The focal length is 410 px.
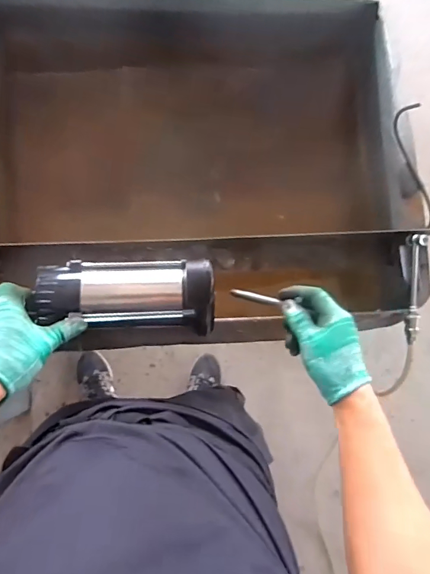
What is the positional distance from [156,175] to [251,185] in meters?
0.207

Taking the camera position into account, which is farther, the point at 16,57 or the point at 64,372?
the point at 64,372

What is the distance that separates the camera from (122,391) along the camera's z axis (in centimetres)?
136.0

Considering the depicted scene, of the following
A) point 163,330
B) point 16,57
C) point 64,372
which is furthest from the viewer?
point 64,372

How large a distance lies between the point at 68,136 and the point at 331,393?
71.3 centimetres

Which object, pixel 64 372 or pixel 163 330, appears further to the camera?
pixel 64 372

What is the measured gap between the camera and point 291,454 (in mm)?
1331

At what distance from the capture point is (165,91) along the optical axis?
2.664ft

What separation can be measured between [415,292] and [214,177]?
44.3 centimetres

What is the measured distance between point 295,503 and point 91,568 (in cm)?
120.1

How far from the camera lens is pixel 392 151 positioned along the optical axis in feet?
2.281

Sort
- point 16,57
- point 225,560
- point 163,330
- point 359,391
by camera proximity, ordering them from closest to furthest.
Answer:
point 225,560
point 359,391
point 163,330
point 16,57

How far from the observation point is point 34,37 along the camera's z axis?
732 mm

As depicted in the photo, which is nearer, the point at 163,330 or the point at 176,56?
the point at 163,330

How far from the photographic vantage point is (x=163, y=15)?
0.742 meters

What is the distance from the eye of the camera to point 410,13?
1.685 metres

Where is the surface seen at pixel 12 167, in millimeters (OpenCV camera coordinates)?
(-409, -241, 819)

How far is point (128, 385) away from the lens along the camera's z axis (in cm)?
137.0

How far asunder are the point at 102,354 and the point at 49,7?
93.8 centimetres

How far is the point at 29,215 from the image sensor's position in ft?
2.614

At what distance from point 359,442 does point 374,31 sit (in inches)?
28.02

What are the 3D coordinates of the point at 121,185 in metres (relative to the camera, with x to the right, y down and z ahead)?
(-0.206, -0.223, 0.894)

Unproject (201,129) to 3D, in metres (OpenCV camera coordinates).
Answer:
(-0.029, -0.320, 0.831)
